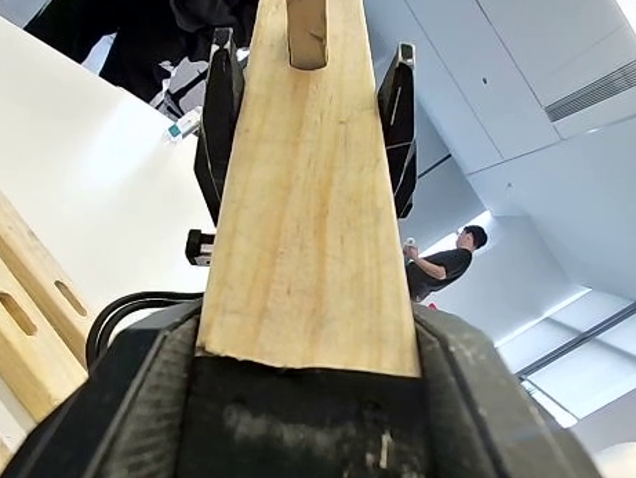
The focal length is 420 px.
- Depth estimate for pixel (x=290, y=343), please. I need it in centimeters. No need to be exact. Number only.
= 8
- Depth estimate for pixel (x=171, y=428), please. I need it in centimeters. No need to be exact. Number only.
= 7
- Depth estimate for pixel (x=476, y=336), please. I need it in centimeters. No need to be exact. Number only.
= 7
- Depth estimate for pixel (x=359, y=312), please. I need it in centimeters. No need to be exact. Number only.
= 8
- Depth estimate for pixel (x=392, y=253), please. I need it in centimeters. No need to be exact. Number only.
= 9
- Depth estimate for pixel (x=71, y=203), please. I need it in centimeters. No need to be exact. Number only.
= 44
